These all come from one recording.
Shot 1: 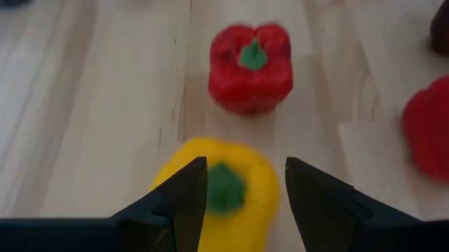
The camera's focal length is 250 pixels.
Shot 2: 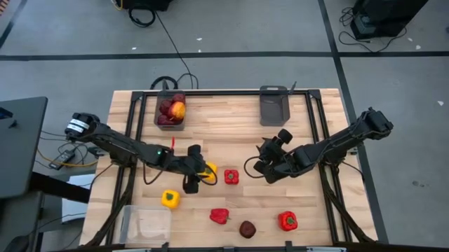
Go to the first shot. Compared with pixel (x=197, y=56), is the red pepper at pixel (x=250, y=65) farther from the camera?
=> No
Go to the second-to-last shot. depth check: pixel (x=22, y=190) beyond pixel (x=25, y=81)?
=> No
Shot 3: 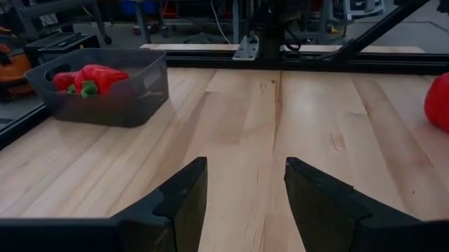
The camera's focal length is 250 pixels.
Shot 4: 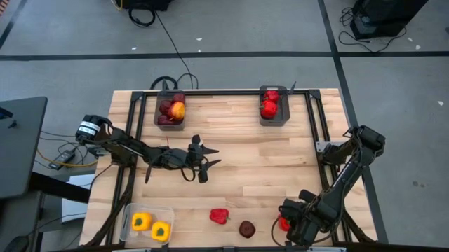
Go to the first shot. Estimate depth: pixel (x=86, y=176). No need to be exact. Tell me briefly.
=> 214 millimeters.
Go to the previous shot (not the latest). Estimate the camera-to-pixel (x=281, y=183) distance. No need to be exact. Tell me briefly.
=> About 279 millimeters.
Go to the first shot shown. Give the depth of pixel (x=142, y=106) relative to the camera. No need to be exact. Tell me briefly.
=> Maybe 241 millimeters.
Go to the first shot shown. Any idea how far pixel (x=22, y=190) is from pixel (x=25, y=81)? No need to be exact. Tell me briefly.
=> The distance is about 120 millimeters.
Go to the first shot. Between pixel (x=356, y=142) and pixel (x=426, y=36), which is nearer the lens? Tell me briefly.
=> That's pixel (x=356, y=142).
